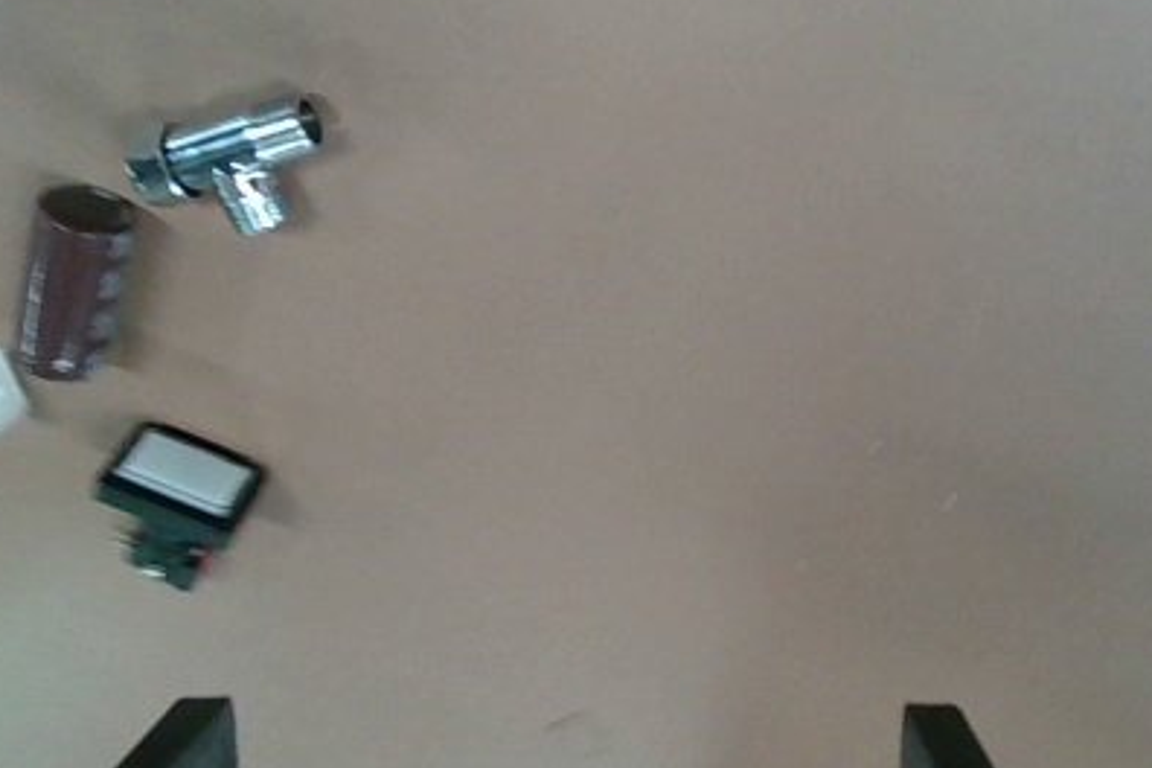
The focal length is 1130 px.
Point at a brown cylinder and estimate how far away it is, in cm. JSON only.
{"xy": [74, 283], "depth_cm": 36.1}
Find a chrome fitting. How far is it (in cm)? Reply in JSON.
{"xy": [231, 158], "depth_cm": 34.3}
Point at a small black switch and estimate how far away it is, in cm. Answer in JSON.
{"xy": [181, 490], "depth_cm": 39.3}
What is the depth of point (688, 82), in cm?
33.9
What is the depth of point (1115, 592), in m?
0.411
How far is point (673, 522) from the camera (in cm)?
41.4
